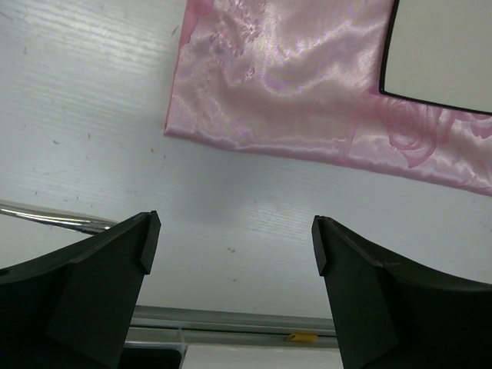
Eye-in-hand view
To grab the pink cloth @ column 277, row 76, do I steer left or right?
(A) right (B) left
A
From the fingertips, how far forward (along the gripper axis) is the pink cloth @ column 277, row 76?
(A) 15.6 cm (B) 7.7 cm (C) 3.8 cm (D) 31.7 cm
A
